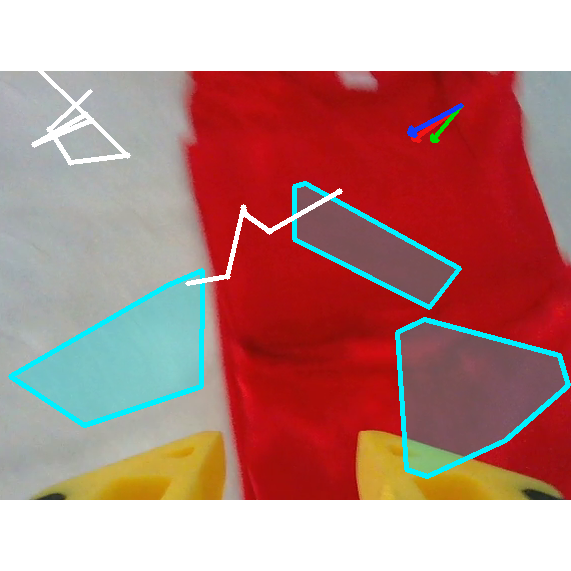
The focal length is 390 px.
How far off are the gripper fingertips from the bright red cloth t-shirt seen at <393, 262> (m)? 0.209 m
